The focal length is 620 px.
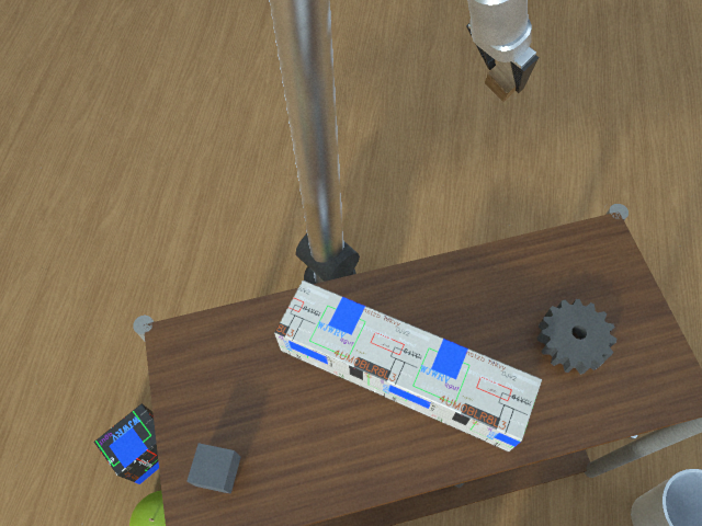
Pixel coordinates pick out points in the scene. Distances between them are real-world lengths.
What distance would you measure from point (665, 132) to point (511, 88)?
31.3cm

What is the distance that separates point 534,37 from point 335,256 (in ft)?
1.89

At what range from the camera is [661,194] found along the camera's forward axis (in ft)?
2.91

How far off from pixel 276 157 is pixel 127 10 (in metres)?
0.41

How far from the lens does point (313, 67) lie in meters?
0.45

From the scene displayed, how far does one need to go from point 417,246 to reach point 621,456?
367mm

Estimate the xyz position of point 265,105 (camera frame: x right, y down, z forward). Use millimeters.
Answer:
(-132, -245, 972)

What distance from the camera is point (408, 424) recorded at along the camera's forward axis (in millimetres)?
455

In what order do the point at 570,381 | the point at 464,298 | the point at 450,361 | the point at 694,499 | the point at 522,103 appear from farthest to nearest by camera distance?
the point at 522,103 → the point at 694,499 → the point at 464,298 → the point at 570,381 → the point at 450,361

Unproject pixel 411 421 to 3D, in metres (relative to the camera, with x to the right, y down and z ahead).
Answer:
(0.044, 0.116, 0.456)

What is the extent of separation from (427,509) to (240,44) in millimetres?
767

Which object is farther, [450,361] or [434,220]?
[434,220]

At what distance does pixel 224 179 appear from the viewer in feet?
2.99

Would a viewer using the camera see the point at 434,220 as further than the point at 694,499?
Yes

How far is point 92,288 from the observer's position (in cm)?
83.7

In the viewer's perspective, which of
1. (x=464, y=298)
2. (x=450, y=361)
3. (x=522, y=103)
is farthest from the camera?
(x=522, y=103)

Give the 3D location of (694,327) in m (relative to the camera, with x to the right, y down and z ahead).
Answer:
(0.439, 0.082, 0.797)

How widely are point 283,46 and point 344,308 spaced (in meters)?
0.19

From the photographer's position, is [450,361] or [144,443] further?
[144,443]

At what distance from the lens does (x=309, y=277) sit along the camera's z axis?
0.80 m

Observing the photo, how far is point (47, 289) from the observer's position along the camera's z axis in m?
0.84

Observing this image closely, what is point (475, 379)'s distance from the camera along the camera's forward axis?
1.396ft

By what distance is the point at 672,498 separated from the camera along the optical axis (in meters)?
0.69
